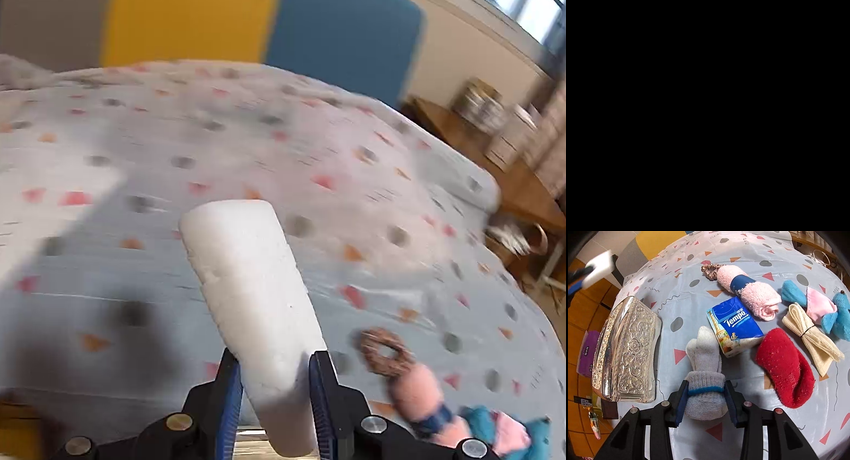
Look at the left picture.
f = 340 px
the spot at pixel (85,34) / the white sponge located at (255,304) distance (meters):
0.849
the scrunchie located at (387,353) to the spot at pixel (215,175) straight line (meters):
0.352
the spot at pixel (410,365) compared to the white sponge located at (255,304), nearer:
white sponge located at (255,304)
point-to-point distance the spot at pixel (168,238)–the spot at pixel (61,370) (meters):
0.208
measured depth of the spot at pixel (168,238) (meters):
0.404
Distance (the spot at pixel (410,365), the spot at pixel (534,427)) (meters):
0.217
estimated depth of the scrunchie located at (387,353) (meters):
0.369
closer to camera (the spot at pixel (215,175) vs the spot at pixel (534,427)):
spot at pixel (534,427)
